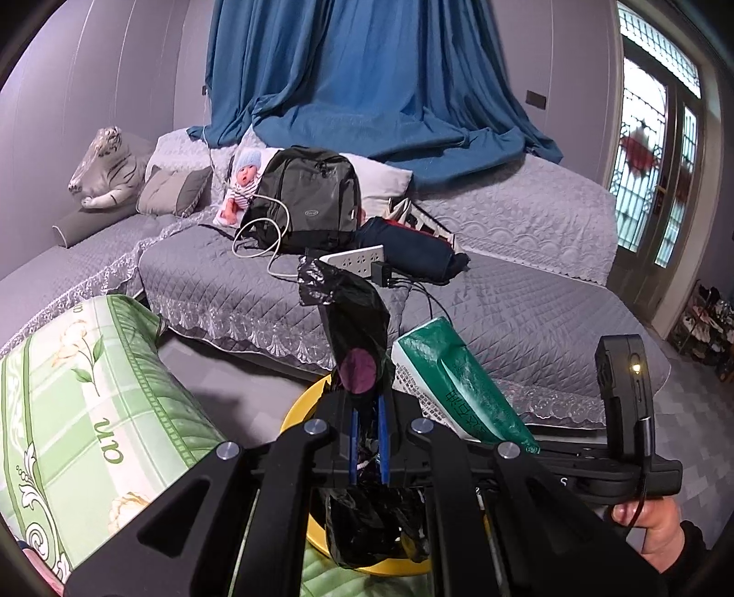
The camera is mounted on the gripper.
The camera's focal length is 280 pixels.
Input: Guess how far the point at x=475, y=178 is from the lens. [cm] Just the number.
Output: 100
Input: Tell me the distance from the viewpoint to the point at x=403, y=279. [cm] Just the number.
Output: 78
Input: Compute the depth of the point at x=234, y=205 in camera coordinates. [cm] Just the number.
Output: 103
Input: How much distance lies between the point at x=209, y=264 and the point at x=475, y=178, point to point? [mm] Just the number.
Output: 1018
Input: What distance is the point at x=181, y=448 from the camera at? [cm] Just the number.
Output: 20
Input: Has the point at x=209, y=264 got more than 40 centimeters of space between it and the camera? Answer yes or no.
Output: yes
